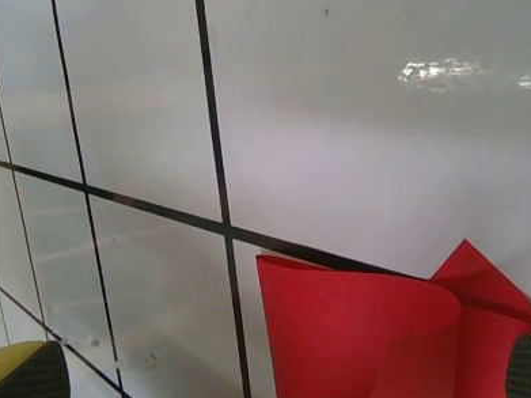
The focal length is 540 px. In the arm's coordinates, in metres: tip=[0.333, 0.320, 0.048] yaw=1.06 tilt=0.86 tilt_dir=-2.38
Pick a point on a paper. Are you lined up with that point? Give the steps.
Paper: pixel (389, 364)
Going straight down, the gripper lands at: (399, 302)
Error right in the image: about 0.000 m
Error up in the image: about -0.014 m
Image right, in the arm's axes = (cos(yaw), sin(yaw)) = (cos(1.06), sin(1.06)) = (0.489, 0.872)
Image up, in the arm's axes = (-sin(yaw), cos(yaw)) = (-0.872, 0.489)
Move = error right * image right + error up * image up = 0.000 * (0.489, 0.872) + (-0.014) * (-0.872, 0.489) = (0.012, -0.007) m
Goal = tip + move = (0.333, 0.320) + (0.012, -0.007) = (0.345, 0.313) m
Length of the move = sqrt(0.012^2 + (-0.007)^2) = 0.014 m
Lined up (within 0.02 m)? 0.014 < 0.02, so yes
